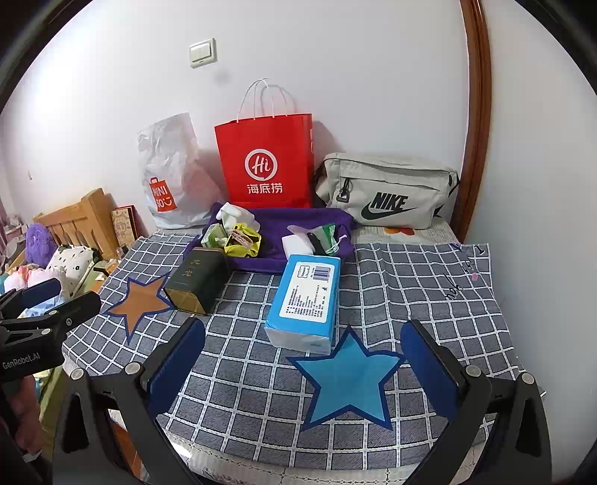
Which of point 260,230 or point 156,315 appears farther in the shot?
point 260,230

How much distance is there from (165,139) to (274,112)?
30.6 centimetres

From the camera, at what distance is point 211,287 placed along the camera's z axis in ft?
1.262

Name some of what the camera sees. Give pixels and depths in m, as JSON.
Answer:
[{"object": "blue star", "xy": [344, 380], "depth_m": 0.273}]

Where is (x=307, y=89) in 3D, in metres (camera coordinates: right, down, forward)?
(0.011, -0.444, 0.508)

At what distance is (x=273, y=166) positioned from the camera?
53.8cm

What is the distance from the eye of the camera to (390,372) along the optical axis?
0.269 meters

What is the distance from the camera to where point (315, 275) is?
0.360 meters

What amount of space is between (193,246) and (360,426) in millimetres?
472

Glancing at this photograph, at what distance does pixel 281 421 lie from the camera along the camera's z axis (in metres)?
0.233

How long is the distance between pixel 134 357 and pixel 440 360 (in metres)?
0.437

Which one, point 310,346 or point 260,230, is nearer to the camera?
point 310,346

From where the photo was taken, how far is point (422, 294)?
37.5 centimetres

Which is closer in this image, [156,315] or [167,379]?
[167,379]

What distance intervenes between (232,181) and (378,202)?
384 mm

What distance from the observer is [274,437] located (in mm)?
214

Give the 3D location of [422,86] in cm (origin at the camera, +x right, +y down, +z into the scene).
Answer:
(32.9, -46.5, 44.7)

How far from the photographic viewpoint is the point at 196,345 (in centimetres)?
9.7
